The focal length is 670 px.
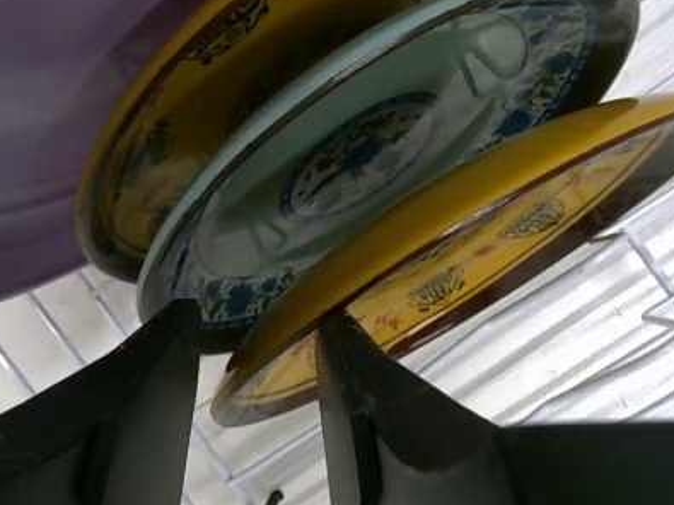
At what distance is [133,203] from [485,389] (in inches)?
6.74

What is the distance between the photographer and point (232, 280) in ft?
0.609

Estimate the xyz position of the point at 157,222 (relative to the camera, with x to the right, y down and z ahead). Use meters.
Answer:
(-0.044, -0.007, 0.160)

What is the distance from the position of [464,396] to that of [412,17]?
0.186 m

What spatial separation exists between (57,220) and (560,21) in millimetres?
128

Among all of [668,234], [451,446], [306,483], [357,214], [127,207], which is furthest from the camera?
[306,483]

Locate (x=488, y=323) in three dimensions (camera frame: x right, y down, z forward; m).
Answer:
(0.058, 0.027, 0.264)

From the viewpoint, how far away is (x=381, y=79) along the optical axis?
14.8 centimetres

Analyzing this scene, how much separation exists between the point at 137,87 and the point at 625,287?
206 millimetres

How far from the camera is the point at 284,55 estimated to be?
13.6 centimetres

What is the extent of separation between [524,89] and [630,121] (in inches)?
2.26

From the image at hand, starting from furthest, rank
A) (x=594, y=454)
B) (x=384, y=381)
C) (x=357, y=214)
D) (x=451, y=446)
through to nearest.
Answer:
(x=357, y=214) > (x=384, y=381) > (x=451, y=446) > (x=594, y=454)

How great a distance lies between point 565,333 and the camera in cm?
26.4

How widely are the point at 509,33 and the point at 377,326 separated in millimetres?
98

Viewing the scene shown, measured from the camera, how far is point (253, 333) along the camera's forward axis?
14.6cm

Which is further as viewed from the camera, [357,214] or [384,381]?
[357,214]

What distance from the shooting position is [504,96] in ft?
0.597

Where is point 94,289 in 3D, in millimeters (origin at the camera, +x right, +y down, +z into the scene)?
(-101, 15, 269)

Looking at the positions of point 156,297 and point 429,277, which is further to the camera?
point 429,277

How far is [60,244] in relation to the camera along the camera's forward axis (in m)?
0.162

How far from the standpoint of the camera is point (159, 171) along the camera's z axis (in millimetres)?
146

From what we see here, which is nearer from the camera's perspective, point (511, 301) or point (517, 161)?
point (517, 161)

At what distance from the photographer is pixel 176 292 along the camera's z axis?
0.165 m
